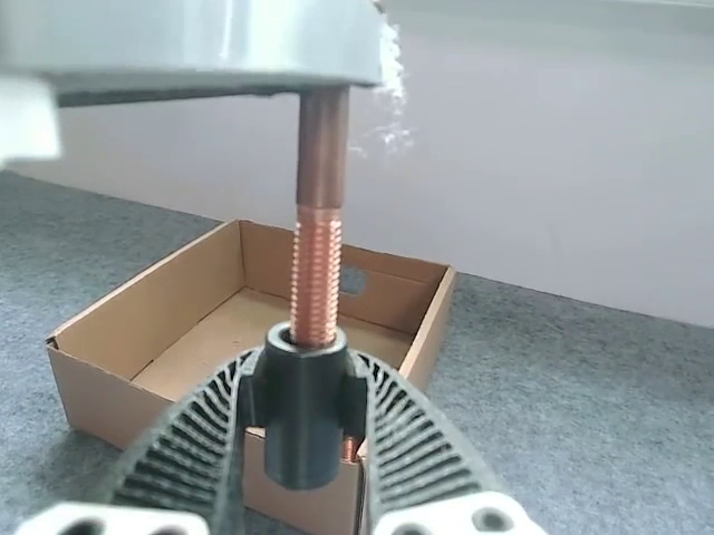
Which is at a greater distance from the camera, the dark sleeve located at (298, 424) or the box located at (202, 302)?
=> The box
